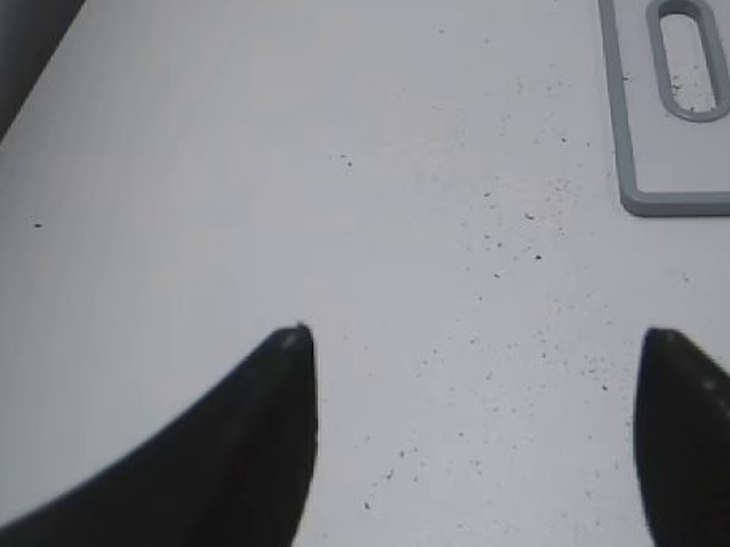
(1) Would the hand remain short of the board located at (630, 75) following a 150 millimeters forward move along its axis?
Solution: yes
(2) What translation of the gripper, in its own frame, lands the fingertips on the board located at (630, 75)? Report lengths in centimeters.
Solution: right: 9.6 centimeters / down: 3.2 centimeters / forward: 35.3 centimeters
